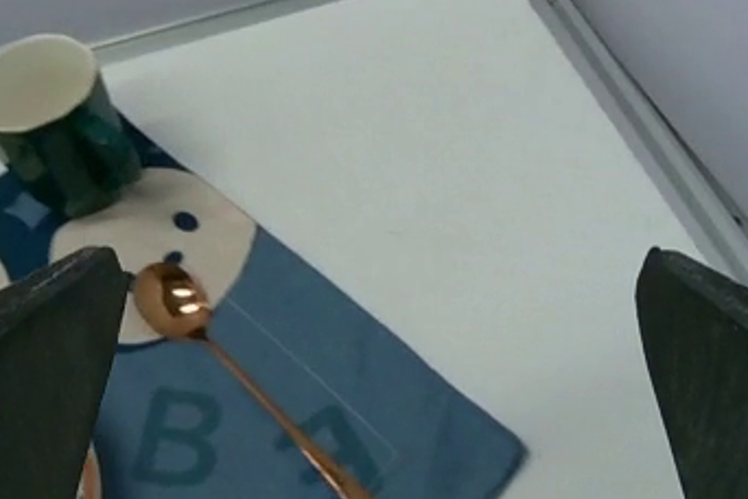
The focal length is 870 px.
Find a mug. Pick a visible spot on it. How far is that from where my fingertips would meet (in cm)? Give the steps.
Where the fingertips would meet: pixel (373, 266), depth ≈ 14.9 cm
Mug: pixel (38, 103), depth ≈ 53.5 cm
Ahead = object depth - fingertip depth = 53.5 - 14.9 = 38.6 cm
Right of the fingertips ≈ -20.8 cm
Down from the fingertips ≈ -4.7 cm
Total distance = sqrt(ahead^2 + right^2 + down^2) = sqrt(38.6^2 + (-20.8)^2 + (-4.7)^2) = 44.1 cm
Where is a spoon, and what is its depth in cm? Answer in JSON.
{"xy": [173, 303], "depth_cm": 54.2}
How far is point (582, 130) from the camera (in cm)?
61.5
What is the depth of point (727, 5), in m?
0.55
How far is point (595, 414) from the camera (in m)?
0.48
